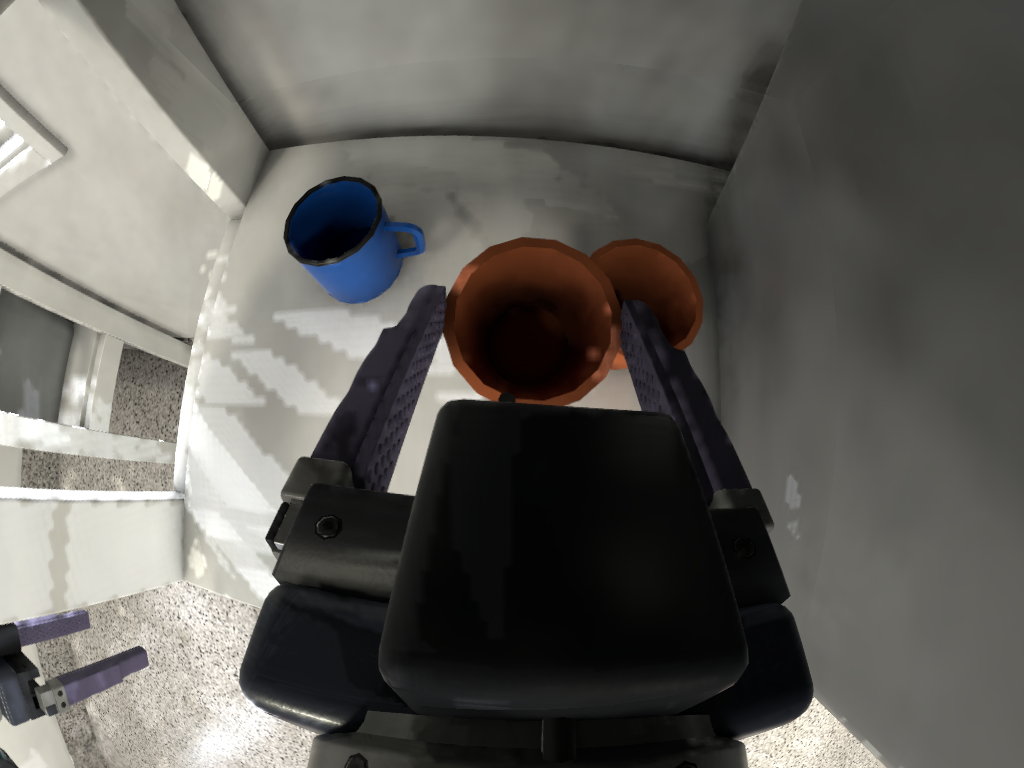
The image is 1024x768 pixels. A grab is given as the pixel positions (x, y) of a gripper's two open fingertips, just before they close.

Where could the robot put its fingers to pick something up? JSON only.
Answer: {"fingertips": [[302, 276], [395, 212]]}

